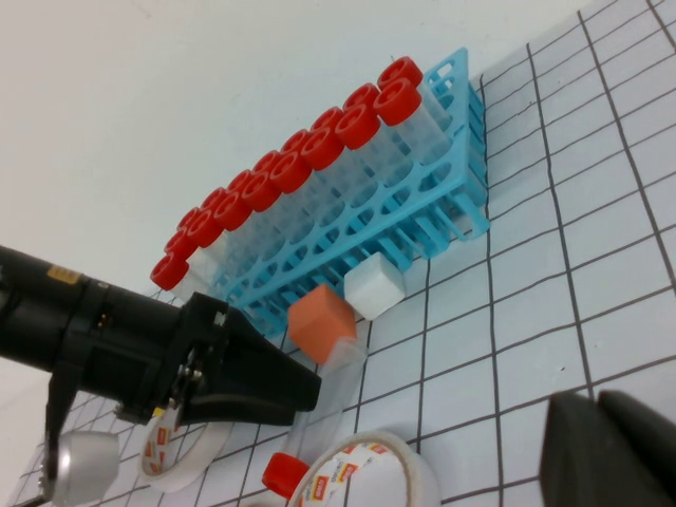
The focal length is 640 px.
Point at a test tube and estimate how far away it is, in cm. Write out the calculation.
Position in the image: (397, 105)
Endpoints: (385, 88), (440, 156)
Apparent span = sqrt((440 - 385)**2 + (156 - 88)**2) = 87 px
True span ~ 5.7 cm
Distance from the camera = focal length * true span / apparent span = 640 * 5.7 / 87 = 41.9 cm
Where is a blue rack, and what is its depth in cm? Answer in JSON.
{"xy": [412, 219], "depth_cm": 41.7}
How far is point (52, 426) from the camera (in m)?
0.322
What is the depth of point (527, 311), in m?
0.345
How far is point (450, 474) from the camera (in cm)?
30.9
